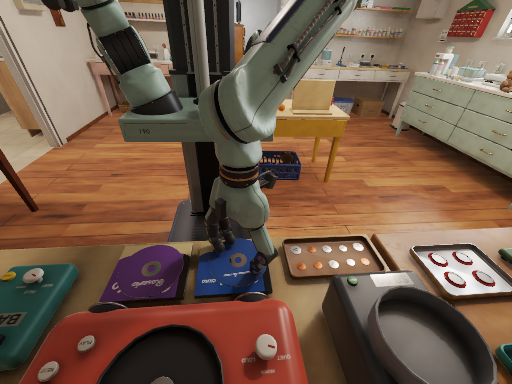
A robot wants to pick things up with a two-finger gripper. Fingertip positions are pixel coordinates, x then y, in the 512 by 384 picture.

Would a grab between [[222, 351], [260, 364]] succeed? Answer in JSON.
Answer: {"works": false, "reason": "finger_hits_object"}

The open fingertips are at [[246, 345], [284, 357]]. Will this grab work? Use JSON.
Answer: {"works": true}

